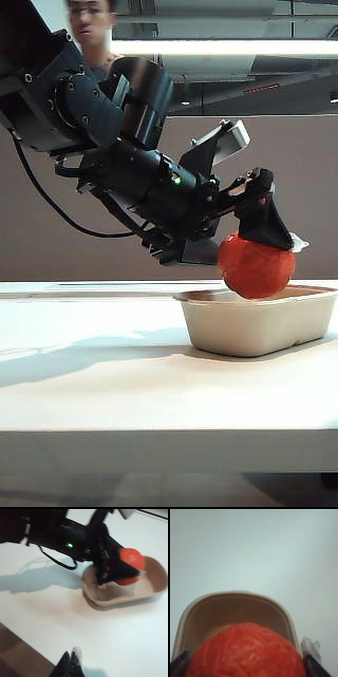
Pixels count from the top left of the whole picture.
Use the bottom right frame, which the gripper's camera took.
The lunchbox at <233, 603>: left or right of the hand?
=> left
Is the lunchbox at <233, 603> beyond where the jaws end up after a 0.2 m advance along their pointing direction? Reply YES or NO.
=> NO
